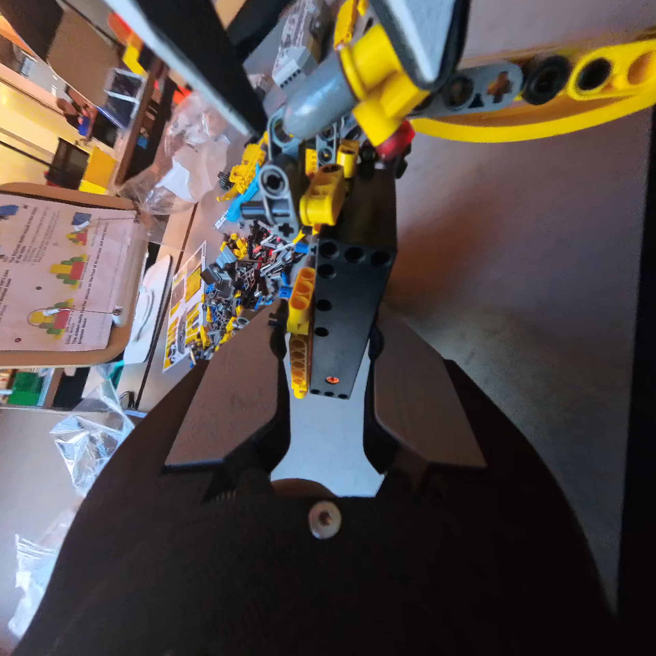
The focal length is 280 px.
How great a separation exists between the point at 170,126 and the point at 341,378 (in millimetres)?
616

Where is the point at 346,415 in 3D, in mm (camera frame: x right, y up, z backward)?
(13, -62, -196)

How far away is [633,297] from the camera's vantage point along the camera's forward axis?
11.5cm

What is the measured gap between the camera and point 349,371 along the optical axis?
128 millimetres

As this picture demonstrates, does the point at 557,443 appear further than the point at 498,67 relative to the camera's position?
Yes

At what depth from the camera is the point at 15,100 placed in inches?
186.70

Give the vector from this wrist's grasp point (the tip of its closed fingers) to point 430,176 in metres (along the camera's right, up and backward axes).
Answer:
(0.073, 0.092, -0.043)

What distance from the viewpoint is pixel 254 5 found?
1.573ft

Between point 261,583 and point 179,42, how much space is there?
0.09 metres

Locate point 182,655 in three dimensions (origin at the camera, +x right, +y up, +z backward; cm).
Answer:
(-1.9, -4.4, -3.7)

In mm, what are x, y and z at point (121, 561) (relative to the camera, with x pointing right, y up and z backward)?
(-34, -39, -46)

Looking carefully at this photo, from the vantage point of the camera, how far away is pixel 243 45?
57.5 centimetres

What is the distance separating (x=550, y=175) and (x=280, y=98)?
1.288 feet

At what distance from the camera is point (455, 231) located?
6.83 inches

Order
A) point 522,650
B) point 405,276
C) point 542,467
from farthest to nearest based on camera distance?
point 405,276
point 542,467
point 522,650

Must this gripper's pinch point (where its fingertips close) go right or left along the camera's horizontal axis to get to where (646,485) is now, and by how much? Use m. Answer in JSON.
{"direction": "right", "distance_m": 0.117}

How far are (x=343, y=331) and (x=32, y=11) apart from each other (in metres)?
2.12

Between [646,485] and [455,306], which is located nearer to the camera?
[646,485]

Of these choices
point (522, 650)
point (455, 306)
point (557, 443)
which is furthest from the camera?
point (455, 306)

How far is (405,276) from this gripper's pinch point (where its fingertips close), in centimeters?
6.9

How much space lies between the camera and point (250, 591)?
4.2 cm

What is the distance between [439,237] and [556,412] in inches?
4.57

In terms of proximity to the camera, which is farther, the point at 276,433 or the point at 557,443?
the point at 557,443

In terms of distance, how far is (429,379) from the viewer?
85 mm

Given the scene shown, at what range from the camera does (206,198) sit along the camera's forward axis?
0.51 m

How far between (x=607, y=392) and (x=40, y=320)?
0.60 meters

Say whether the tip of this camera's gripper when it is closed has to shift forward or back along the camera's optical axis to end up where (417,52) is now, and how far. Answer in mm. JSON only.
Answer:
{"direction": "back", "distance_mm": 112}
